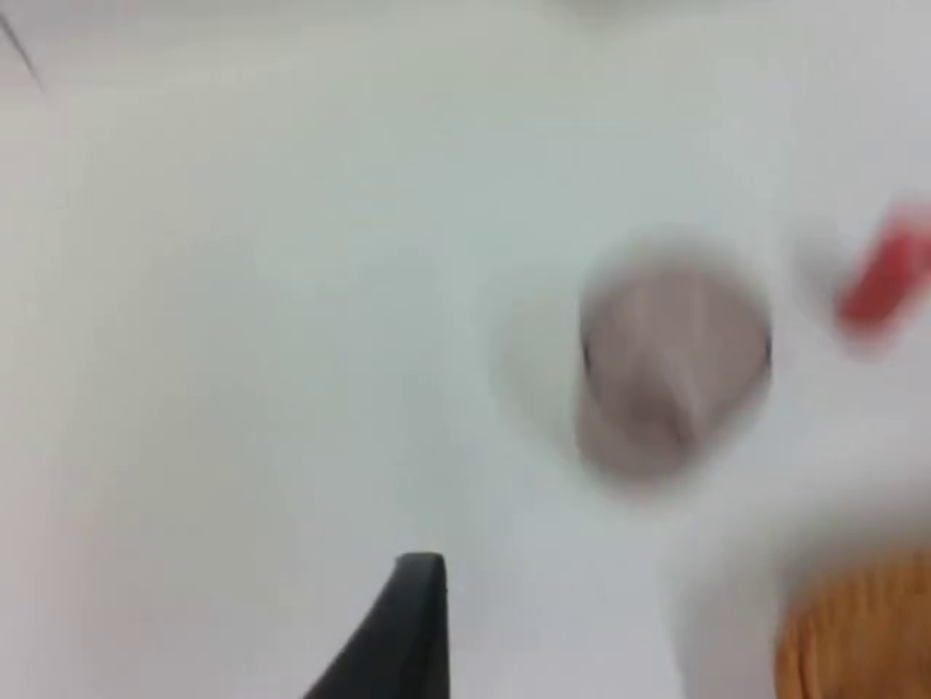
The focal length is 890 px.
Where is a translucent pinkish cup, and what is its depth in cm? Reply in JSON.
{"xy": [672, 366], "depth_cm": 35.9}
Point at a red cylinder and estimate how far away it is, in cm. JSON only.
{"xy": [888, 268], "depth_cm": 39.8}
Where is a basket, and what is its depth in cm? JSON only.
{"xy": [861, 644], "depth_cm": 35.3}
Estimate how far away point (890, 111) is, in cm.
47.8
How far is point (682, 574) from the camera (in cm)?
40.1
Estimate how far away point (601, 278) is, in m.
0.452
